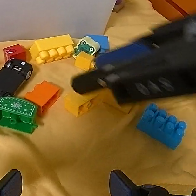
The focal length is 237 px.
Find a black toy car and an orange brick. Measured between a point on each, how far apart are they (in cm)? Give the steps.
Black toy car: at (11, 78), depth ≈ 22.2 cm
Orange brick: at (43, 96), depth ≈ 21.5 cm
Offset across the image ≈ 3.6 cm
Depth offset = 22.2 - 21.5 = 0.7 cm
Total distance = √(offset across the image² + depth offset²) = √(3.6² + 0.7²) = 3.7 cm
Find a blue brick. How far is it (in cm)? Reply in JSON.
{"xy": [161, 126], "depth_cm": 21.3}
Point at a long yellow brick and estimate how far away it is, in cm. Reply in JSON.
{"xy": [54, 48], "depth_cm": 25.0}
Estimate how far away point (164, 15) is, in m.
0.431
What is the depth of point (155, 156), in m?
0.205
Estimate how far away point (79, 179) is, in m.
0.180
